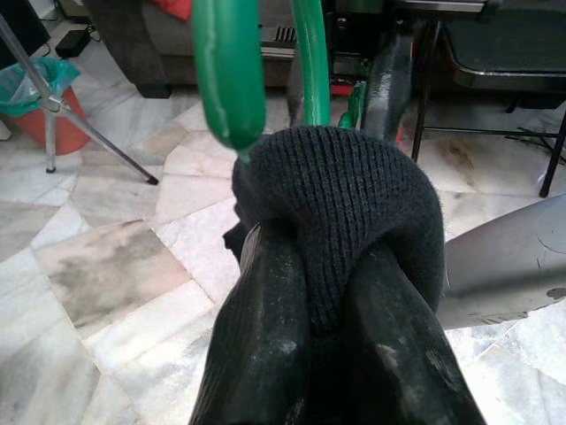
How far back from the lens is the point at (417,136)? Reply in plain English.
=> The point at (417,136) lies at roughly 108.5 cm from the camera.
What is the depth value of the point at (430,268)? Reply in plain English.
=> The point at (430,268) sits 8.8 cm from the camera.
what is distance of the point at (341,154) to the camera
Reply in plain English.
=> The point at (341,154) lies at roughly 7.0 cm from the camera.
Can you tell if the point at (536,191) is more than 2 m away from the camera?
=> No
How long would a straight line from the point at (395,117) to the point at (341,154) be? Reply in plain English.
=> Measured point to point, the point at (395,117) and the point at (341,154) are 7.4 cm apart.
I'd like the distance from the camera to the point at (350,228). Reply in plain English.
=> Seen from the camera, the point at (350,228) lies at a depth of 6.6 cm.
